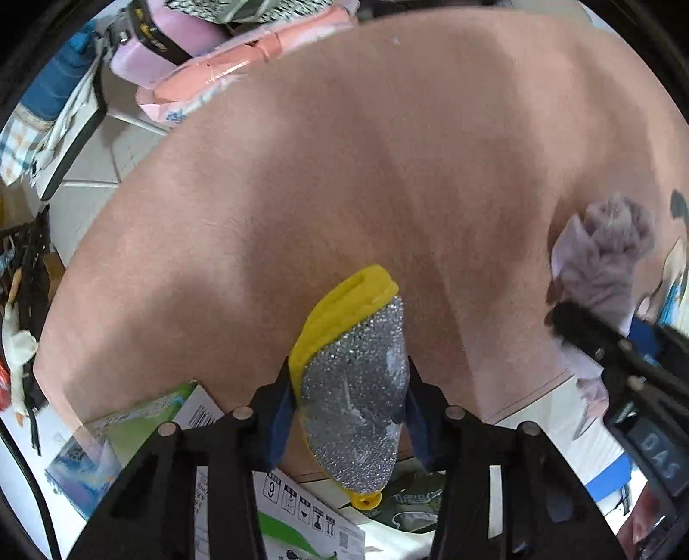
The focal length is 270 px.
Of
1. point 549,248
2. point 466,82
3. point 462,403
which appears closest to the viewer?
point 466,82

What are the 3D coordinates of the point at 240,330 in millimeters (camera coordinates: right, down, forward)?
(-52, 19, 120)

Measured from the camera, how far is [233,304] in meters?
0.115

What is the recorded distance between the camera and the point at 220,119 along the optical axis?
0.283 ft

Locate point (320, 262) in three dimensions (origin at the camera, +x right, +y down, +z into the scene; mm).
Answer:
(-11, -12, 108)

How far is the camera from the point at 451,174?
95 millimetres

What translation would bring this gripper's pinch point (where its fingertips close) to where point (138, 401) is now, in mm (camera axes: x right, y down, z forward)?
(-163, 52, 15)

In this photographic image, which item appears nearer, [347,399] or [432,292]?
[347,399]

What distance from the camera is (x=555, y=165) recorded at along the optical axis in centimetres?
8.9

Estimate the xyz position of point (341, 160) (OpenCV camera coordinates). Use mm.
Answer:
(-2, -51, 94)

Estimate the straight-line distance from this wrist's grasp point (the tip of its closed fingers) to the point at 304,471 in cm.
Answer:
11.0

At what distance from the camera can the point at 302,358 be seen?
3.58 inches

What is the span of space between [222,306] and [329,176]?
0.250 ft

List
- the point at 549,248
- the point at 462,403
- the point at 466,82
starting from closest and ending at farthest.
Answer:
the point at 466,82 → the point at 549,248 → the point at 462,403

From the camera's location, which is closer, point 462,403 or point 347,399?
point 347,399

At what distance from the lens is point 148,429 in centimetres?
10.8

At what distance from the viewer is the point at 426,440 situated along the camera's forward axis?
0.227ft

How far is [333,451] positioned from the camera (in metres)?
0.093

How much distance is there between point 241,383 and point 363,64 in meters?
0.167

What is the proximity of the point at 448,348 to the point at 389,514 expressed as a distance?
14.5 cm

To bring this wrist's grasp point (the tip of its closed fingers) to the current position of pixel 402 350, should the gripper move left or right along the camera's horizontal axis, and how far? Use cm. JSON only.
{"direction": "right", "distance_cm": 2.0}

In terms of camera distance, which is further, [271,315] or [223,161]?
[271,315]

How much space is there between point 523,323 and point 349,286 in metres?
0.099

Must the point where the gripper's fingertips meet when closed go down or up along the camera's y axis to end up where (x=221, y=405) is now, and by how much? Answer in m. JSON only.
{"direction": "down", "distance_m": 0.036}

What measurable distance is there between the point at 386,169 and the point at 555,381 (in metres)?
0.176

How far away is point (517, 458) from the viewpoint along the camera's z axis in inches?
2.19
